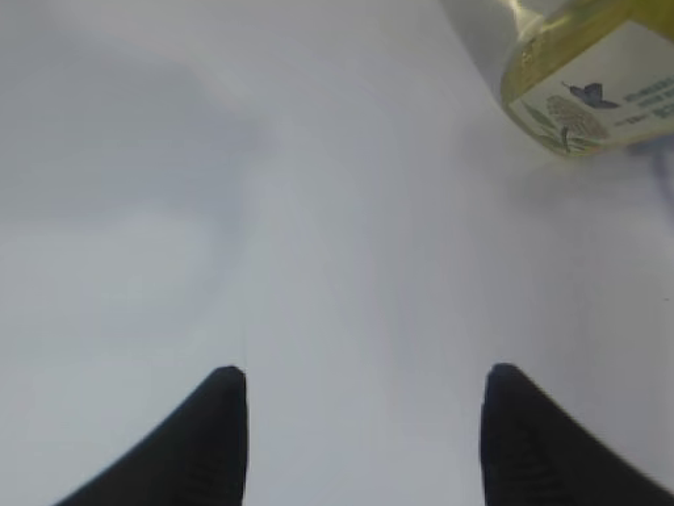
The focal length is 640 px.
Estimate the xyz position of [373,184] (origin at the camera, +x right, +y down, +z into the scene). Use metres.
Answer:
(0.017, -0.031, 0.294)

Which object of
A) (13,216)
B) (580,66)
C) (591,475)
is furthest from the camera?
(13,216)

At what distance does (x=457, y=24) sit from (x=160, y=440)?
10.15 inches

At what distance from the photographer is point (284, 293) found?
29.1 centimetres

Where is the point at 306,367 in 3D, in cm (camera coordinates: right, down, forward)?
(-1.4, 5.1, 29.2)

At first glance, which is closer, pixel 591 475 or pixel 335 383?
pixel 591 475

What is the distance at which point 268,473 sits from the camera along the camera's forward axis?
290 millimetres

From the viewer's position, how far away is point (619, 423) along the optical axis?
30.5 cm

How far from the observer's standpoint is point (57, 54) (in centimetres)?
28.2

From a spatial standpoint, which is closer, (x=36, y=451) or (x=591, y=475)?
(x=591, y=475)

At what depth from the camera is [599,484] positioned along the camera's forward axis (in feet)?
0.26

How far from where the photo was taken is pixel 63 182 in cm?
28.2

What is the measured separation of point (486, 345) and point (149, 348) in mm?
152

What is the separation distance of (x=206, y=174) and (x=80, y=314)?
0.08 meters

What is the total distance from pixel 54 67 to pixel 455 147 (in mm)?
179

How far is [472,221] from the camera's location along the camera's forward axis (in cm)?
29.8

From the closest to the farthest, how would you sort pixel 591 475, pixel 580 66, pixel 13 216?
1. pixel 591 475
2. pixel 580 66
3. pixel 13 216

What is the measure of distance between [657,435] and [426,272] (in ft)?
0.44

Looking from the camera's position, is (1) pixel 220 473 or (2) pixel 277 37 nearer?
(1) pixel 220 473

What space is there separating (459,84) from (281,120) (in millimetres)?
84

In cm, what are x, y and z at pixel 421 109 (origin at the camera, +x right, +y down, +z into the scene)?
(3.9, -6.6, 29.6)

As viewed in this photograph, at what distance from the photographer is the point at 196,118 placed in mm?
287

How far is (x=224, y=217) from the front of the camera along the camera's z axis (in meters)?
0.29
